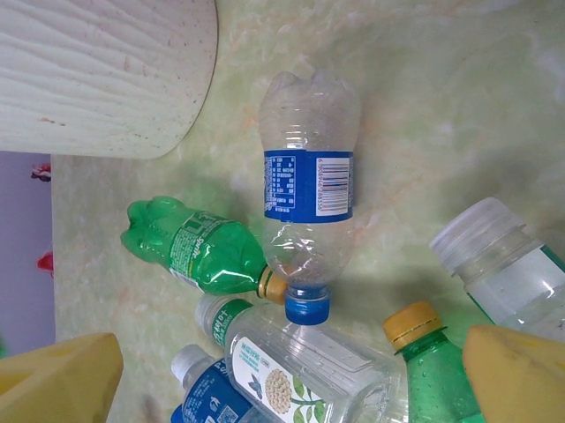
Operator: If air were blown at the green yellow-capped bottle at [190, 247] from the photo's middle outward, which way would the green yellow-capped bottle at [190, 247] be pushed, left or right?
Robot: left
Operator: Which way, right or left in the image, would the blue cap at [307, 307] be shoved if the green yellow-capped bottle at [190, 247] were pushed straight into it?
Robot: right
